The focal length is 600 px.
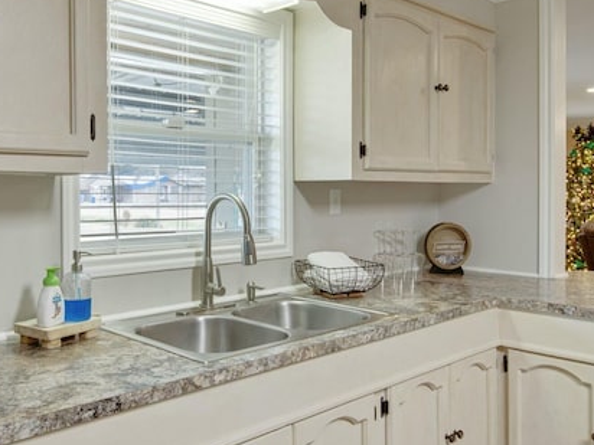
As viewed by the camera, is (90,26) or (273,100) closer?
(90,26)

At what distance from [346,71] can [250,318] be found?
0.98 metres

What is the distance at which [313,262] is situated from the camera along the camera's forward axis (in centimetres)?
230

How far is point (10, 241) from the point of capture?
159cm

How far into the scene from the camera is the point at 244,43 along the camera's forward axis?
2302mm

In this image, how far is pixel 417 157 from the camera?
255 cm

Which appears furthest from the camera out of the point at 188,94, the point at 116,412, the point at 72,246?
the point at 188,94

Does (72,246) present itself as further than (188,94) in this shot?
No

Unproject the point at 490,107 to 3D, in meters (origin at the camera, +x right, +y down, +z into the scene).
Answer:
(0.92, -0.56, 2.97)

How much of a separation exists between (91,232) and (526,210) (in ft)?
6.82

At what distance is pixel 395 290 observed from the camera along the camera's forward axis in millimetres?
2471

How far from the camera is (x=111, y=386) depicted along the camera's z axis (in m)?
1.23

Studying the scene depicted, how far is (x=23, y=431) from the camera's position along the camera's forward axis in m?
1.04

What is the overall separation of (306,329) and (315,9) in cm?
122

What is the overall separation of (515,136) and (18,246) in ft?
7.73

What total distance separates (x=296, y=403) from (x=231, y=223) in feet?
2.84

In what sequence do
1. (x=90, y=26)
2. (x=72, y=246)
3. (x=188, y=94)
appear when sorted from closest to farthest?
(x=90, y=26) < (x=72, y=246) < (x=188, y=94)

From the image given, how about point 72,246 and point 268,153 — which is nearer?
point 72,246

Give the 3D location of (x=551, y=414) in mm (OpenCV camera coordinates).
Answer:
(926, 700, 2357)

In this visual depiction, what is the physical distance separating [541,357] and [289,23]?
1.60 m

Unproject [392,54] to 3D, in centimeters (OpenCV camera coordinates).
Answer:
(38, -67, 241)

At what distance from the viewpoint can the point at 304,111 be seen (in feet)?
7.90

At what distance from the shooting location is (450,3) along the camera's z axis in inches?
110
